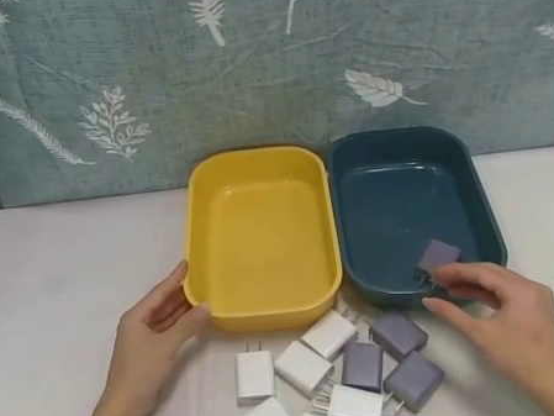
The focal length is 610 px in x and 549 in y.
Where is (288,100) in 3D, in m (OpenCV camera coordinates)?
(0.013, -0.137, 0.693)

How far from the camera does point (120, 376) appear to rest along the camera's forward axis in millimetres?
580

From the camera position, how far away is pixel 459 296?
1.932 ft

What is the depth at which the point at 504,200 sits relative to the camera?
762 millimetres

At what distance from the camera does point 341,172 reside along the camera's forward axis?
0.799 meters

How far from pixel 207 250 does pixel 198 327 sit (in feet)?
0.432

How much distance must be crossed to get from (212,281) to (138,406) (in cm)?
17.4

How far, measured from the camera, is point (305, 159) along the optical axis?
744mm

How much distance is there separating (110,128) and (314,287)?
29.6 cm

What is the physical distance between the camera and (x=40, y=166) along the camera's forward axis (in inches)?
28.04

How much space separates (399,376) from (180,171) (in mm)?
370

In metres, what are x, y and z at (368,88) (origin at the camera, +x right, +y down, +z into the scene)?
(0.103, -0.150, 0.681)

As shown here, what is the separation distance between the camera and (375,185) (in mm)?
776

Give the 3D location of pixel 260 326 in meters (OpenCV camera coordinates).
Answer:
(-0.018, 0.133, 0.653)

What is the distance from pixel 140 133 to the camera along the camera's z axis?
2.218ft

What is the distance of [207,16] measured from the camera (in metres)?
0.549

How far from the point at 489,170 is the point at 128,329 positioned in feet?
1.609

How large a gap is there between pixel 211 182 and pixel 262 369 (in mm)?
247
